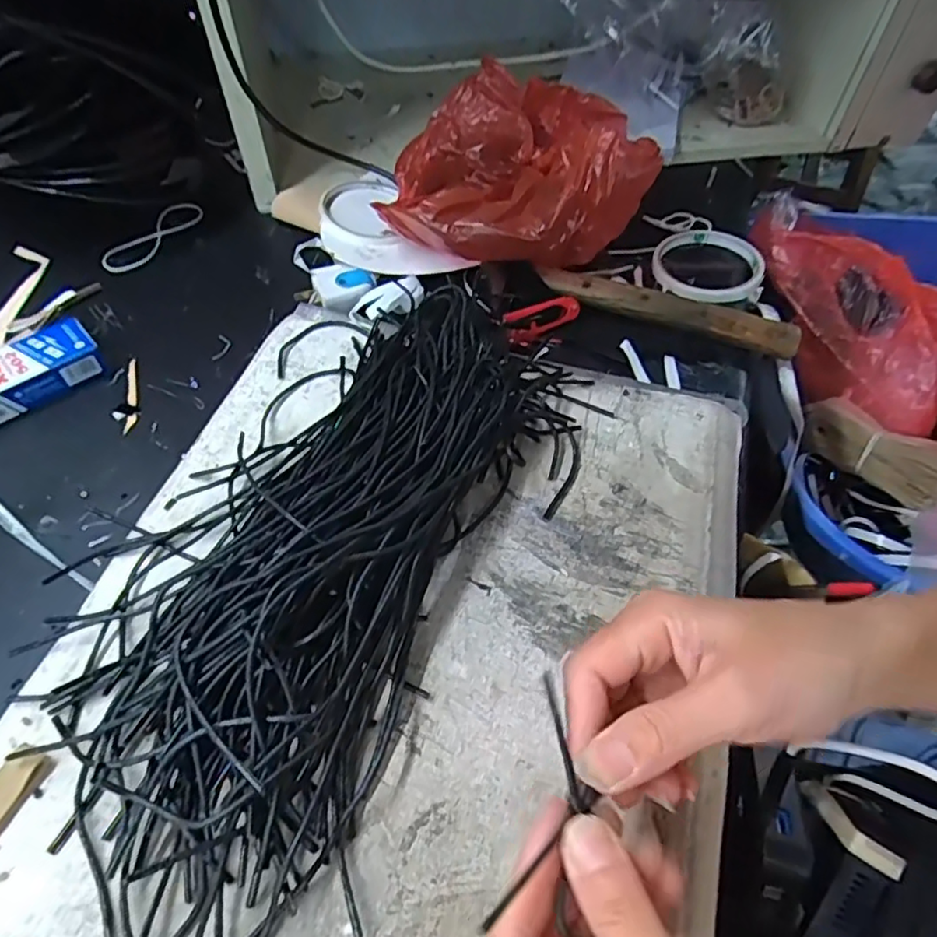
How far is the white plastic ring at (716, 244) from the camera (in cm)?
50.7
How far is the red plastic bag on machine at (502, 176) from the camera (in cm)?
49.6
